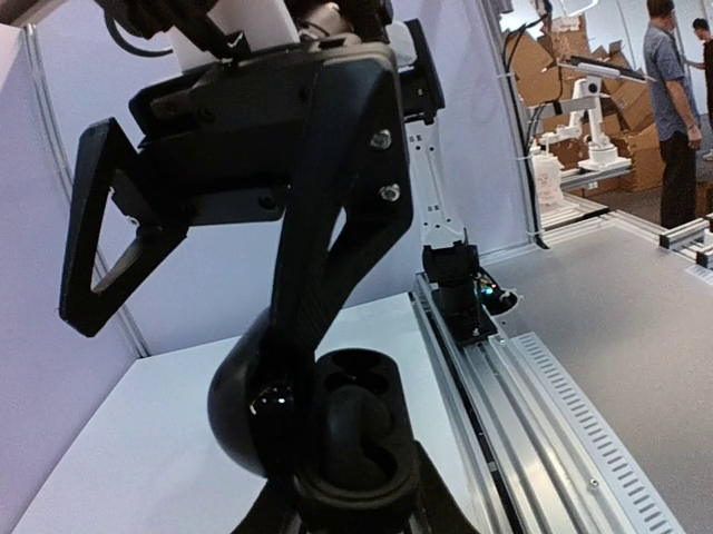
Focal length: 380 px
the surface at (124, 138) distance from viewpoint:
12.7 centimetres
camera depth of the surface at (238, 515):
35.9 centimetres
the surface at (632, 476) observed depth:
25.3 centimetres
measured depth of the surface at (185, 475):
43.6 centimetres
